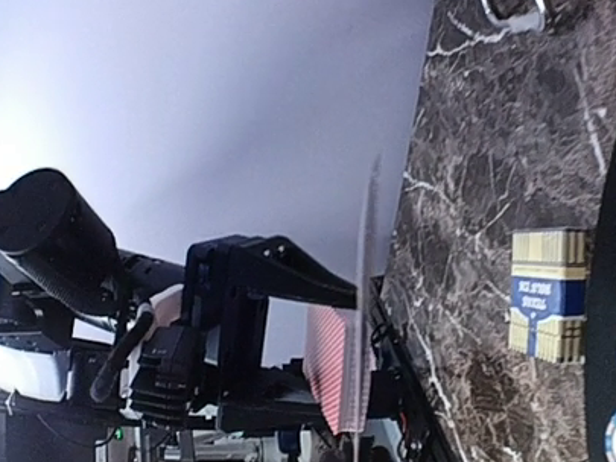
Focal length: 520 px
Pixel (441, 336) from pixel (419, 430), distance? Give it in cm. 11.7
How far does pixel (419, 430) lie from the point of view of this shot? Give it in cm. 55.2
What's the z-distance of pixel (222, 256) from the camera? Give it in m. 0.273
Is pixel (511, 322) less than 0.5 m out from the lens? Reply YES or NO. YES
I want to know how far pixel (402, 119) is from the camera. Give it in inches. 27.3
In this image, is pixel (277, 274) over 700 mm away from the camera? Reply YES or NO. NO
